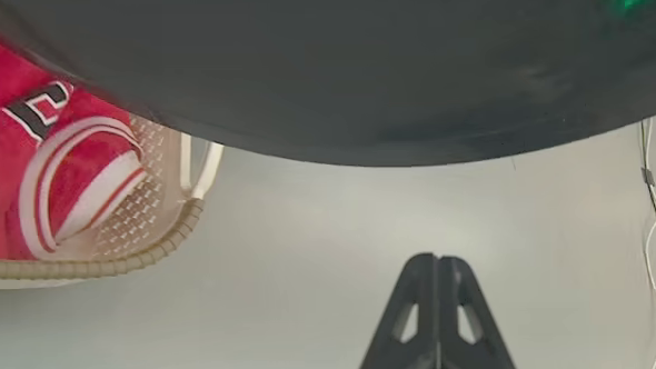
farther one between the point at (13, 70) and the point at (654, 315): the point at (654, 315)
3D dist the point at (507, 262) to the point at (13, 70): 66.5 cm
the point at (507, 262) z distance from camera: 81.3 cm
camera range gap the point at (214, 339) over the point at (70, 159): 10.3 cm
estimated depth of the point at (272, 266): 56.9 cm
